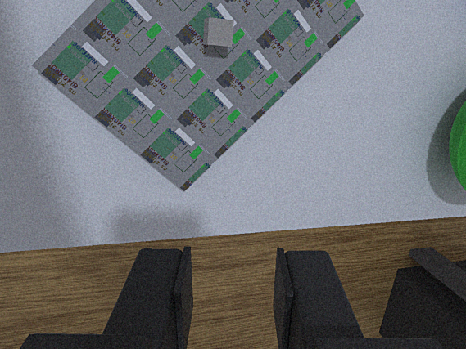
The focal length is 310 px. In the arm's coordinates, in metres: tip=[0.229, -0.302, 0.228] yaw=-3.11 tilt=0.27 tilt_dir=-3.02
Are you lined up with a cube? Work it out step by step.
Cube: at (218, 32)
Going straight down, the gripper lands at: (174, 123)
Error right in the image ≈ 0.036 m
Error up in the image ≈ 0.077 m
Image right, in the arm's axes = (cos(yaw), sin(yaw)) = (cos(-3.11), sin(-3.11)) = (-1.000, -0.032)
Image up, in the arm's axes = (-sin(yaw), cos(yaw)) = (0.032, -1.000)
Move = error right × image right + error up × image up = 0.036 × (-1.000, -0.032) + 0.077 × (0.032, -1.000) = (-0.034, -0.078) m
Target = tip + move = (0.229, -0.302) + (-0.034, -0.078) = (0.195, -0.380) m
Length of the move = √((-0.034)² + (-0.078)²) = 0.085 m
Lined up (within 0.02 m)? 0.085 ≥ 0.02, so no
